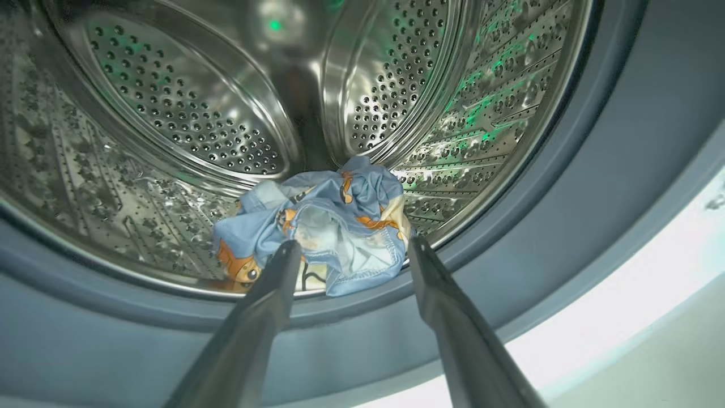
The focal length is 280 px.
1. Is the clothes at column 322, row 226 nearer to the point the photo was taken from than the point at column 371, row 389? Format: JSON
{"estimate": false}
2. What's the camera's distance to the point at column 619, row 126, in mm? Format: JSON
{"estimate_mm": 118}
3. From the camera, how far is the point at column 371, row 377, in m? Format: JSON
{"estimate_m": 0.163}
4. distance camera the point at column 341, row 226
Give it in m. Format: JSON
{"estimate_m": 0.210}
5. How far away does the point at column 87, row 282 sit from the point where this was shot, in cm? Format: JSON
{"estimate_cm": 12.5}
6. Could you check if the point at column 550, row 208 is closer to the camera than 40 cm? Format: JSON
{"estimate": true}
